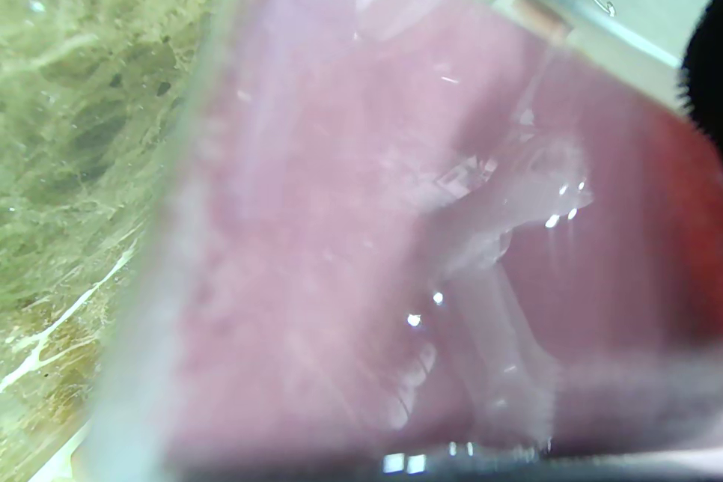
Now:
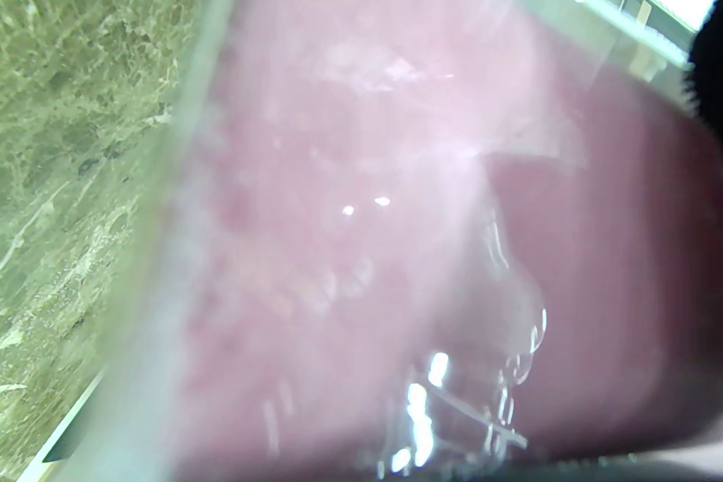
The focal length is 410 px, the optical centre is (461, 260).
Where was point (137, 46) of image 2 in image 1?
out of view
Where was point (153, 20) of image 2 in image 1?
out of view
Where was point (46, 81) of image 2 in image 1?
out of view
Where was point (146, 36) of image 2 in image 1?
out of view
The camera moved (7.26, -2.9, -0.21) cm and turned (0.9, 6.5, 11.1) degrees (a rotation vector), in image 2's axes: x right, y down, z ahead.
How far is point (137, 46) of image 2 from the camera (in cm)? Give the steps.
In image 1: out of view, so can't triangulate
Estimated depth ≈ 20.9 cm
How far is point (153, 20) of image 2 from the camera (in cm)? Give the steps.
In image 1: out of view, so can't triangulate
Estimated depth ≈ 20.9 cm
